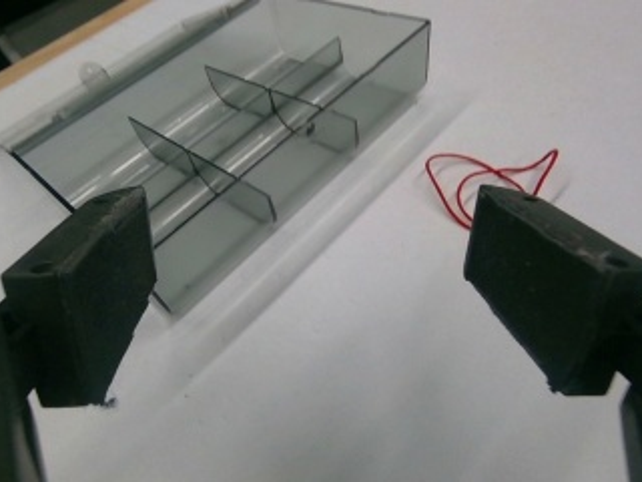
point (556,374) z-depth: 3.3in
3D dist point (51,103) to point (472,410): 16.5in
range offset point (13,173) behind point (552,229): 8.9in
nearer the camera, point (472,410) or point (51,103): point (472,410)
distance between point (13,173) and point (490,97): 13.2in
